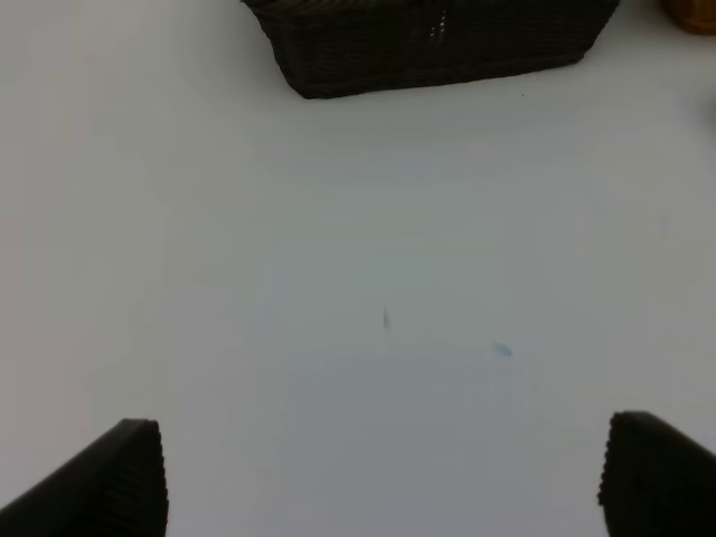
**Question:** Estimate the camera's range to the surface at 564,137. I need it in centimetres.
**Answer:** ~50.9 cm.

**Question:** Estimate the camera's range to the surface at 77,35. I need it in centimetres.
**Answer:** ~57.9 cm.

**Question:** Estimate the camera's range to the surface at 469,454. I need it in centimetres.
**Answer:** ~36.6 cm.

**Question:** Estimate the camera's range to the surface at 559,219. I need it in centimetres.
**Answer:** ~46.2 cm.

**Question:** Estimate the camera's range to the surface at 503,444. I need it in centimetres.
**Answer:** ~36.9 cm.

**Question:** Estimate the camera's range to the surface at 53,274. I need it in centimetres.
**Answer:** ~43.4 cm.

